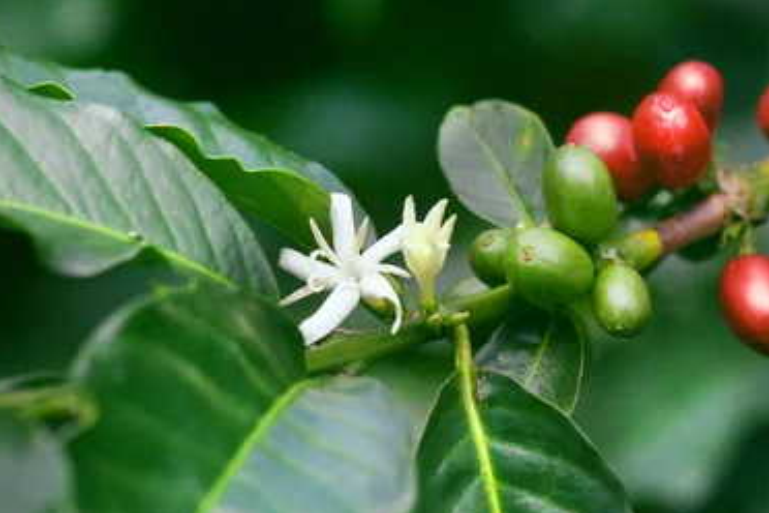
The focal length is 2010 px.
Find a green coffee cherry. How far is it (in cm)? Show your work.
Position in the image: (579, 195)
Opposite edges: (565, 145), (594, 243)
Apparent size = √((594 - 565)² + (243 - 145)²) = 102 px
Actual size ≈ 1.4 cm
Depth = focal length · actual size / apparent size = 2010 · 1.4 / 102 = 27.6 cm
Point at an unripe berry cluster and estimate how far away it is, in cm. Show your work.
Position in the image: (569, 249)
Opposite edges: (544, 166), (610, 334)
Apparent size = √((610 - 544)² + (334 - 166)²) = 180 px
Actual size ≈ 2.5 cm
Depth = focal length · actual size / apparent size = 2010 · 2.5 / 180 = 27.9 cm
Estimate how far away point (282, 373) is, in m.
0.254
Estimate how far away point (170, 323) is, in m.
0.242
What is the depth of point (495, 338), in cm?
28.4
